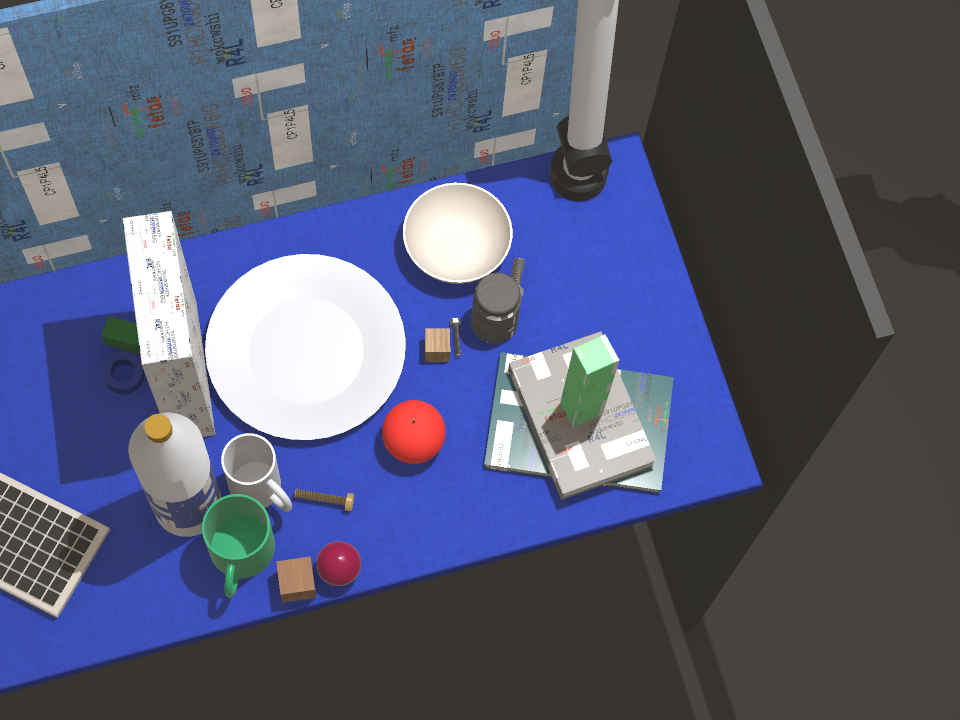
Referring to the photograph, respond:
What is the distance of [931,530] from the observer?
329.7 cm

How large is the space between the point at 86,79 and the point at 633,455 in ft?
3.021

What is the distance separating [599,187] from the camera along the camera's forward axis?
8.271 feet

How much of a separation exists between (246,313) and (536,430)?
1.391ft

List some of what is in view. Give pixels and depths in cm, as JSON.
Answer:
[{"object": "mug", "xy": [252, 467], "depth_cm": 238.1}, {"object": "box", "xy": [589, 380], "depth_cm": 221.9}]

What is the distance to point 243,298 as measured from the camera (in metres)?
2.453

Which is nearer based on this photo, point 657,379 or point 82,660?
point 82,660

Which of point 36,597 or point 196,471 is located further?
point 36,597

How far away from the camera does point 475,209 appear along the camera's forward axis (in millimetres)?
2510

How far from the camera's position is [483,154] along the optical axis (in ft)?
10.166

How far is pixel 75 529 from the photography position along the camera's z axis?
232.9 centimetres

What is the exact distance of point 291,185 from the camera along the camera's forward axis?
300.4 cm

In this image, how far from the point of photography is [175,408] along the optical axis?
7.479 feet

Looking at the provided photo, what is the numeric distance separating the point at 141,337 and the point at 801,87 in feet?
6.153

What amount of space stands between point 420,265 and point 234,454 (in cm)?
36.6

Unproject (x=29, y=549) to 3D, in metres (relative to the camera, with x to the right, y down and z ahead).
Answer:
(-0.572, 0.241, 2.317)

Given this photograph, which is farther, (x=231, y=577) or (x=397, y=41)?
(x=397, y=41)

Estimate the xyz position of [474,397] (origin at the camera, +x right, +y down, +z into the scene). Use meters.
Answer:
(-0.007, 0.050, 2.432)
